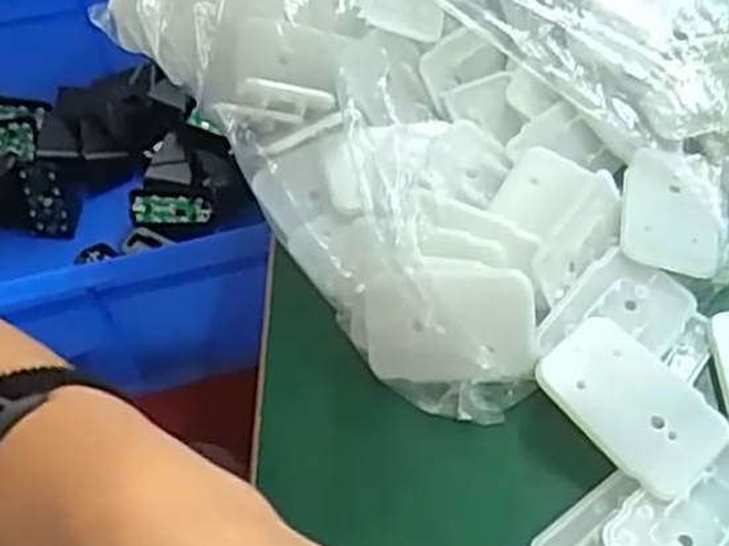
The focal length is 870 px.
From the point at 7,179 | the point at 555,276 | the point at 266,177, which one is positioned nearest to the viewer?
the point at 555,276

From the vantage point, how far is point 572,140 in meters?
0.399

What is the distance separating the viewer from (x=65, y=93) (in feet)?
2.746

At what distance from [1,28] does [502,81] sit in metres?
0.562

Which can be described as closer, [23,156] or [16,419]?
[16,419]

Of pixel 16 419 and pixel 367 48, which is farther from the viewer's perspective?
pixel 367 48

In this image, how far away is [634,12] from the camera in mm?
393

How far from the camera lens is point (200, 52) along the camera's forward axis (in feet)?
1.465

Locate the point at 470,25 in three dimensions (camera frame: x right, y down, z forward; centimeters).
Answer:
(5.2, -11.9, 41.0)

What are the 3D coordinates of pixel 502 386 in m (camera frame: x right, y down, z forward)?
(0.055, 0.045, 0.337)

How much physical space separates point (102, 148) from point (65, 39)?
116 mm

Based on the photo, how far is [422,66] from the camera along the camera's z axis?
421mm

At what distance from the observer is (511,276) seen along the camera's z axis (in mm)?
326

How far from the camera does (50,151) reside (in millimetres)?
786

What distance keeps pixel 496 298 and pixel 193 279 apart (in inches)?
11.83

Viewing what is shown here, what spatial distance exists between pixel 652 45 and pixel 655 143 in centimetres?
4.8

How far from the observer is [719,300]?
1.141ft

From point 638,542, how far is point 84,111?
64.7 centimetres

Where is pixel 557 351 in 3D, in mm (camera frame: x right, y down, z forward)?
(74, 30, 322)

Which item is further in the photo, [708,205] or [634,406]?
[708,205]

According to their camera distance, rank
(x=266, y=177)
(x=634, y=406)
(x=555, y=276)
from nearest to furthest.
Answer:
(x=634, y=406), (x=555, y=276), (x=266, y=177)

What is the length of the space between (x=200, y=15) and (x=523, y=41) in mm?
159

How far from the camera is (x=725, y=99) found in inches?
14.74
